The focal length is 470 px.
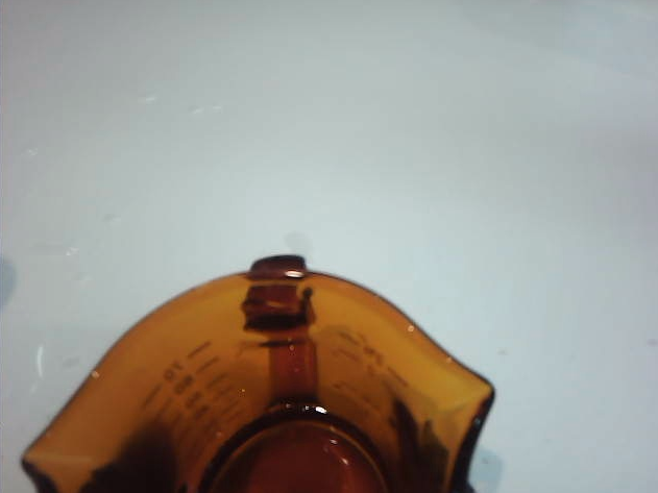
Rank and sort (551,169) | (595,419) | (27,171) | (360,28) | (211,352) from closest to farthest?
(211,352) < (595,419) < (551,169) < (27,171) < (360,28)

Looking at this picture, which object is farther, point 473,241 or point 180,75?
point 180,75

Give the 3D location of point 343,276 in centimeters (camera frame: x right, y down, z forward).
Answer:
(0.5, 1.1, 16.7)

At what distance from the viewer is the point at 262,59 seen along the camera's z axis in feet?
0.920

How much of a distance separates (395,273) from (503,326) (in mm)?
39

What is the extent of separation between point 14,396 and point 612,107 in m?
0.265

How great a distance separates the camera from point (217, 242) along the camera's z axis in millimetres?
183

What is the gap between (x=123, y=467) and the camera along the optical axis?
0.079m

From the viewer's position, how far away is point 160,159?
0.221 m

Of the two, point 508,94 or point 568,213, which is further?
point 508,94

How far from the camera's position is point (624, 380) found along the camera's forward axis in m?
0.134

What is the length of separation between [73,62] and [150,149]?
0.399 ft

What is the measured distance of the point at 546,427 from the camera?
4.99 inches

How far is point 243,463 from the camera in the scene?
11.1 centimetres

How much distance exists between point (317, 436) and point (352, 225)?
9.1cm

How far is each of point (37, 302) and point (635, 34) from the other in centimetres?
32.5

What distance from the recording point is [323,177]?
204 mm

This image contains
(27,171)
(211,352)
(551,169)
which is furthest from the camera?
(27,171)

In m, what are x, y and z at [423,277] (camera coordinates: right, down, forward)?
(0.033, 0.011, 0.164)

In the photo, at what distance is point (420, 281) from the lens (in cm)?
16.2

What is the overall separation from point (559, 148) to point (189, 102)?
18.4 cm

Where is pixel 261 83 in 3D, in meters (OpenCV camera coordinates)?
(-0.037, -0.089, 0.261)

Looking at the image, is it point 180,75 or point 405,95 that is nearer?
point 405,95
